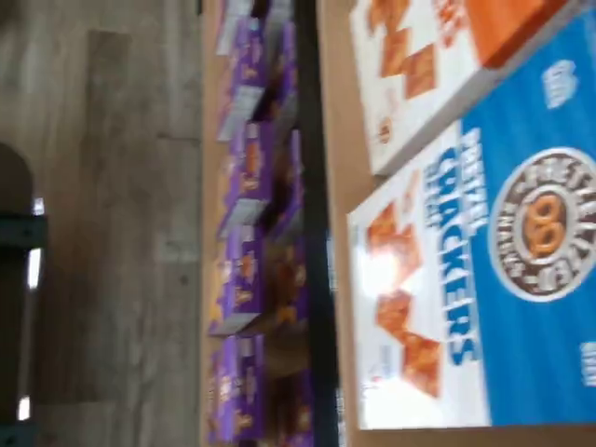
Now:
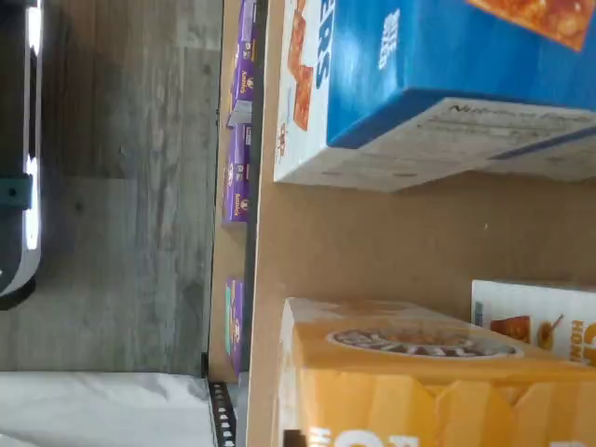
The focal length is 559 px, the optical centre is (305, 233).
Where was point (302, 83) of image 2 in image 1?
[417, 350]
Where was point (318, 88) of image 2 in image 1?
[456, 365]
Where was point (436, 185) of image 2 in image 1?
hidden
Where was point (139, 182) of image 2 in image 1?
[115, 402]
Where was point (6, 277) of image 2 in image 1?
out of view
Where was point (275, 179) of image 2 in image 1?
[363, 426]
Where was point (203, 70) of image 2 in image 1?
[181, 280]
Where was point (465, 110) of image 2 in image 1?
out of view
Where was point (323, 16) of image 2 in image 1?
[451, 302]
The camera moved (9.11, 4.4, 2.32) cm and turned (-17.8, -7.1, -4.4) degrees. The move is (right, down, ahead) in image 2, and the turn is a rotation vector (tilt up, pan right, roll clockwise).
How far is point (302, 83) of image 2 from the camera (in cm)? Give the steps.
Same point in image 1: (417, 350)
Lens distortion: small
With the camera's turn undone = (417, 350) rotated by (17.8, 7.1, 4.4) degrees = (486, 186)
Parallax in x = 486 − 302 = 184 px
Pixels from centre = 486 − 305 = 181 px
Depth = (focal length × move right − pixels from centre × move ahead) / parallax = (559 × 9.11 − 181 × 2.32) / 184 = (5092.49 − 419.92) / 184 = 4672.57 / 184 = 25.4 cm
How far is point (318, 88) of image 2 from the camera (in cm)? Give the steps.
Same point in image 1: (456, 365)
Lens distortion: small
With the camera's turn undone = (456, 365) rotated by (17.8, 7.1, 4.4) degrees = (524, 205)
Parallax in x = 524 − 318 = 206 px
Pixels from centre = 524 − 305 = 219 px
Depth = (focal length × move right − pixels from centre × move ahead) / parallax = (559 × 9.11 − 219 × 2.32) / 206 = (5092.49 − 508.08) / 206 = 4584.41 / 206 = 22.3 cm
